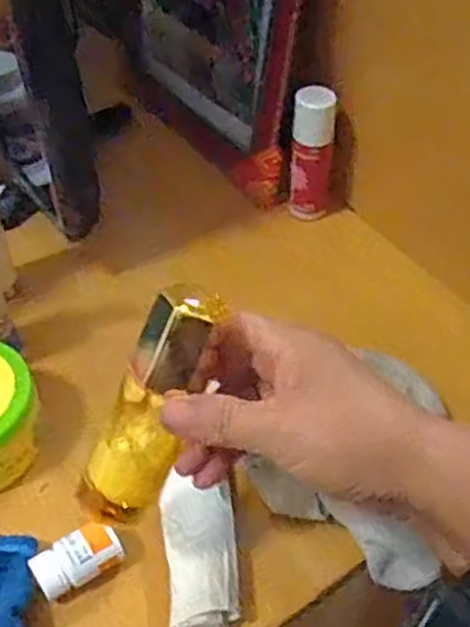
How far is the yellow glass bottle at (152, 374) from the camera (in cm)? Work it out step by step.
Edge pixels: (201, 288), (108, 515)
True size ≈ 11.7 cm
Size in the image = √((201 - 108)² + (515 - 288)²) = 245 px
Focal length ≈ 730 px
Depth = focal length · true size / size in the image = 730 · 11.7 / 245 = 34.9 cm
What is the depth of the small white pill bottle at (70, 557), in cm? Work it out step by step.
Edge pixels: (36, 583), (117, 535)
True size ≈ 5.5 cm
Size in the image = √((117 - 36)² + (583 - 535)²) = 94 px
Depth = focal length · true size / size in the image = 730 · 5.5 / 94 = 42.7 cm
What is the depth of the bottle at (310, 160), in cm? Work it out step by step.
Edge pixels: (317, 84), (307, 219)
True size ≈ 11.6 cm
Size in the image = √((317 - 307)² + (219 - 84)²) = 135 px
Depth = focal length · true size / size in the image = 730 · 11.6 / 135 = 62.7 cm
